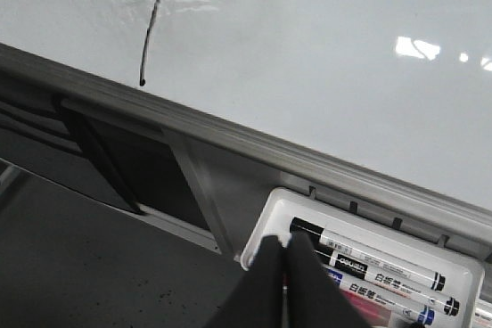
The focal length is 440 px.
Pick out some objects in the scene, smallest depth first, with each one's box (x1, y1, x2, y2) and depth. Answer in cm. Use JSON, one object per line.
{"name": "whiteboard marker", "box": [324, 266, 435, 325], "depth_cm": 36.9}
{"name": "whiteboard marker", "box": [315, 244, 459, 316], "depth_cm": 38.0}
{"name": "whiteboard marker", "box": [290, 217, 446, 291], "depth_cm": 38.4}

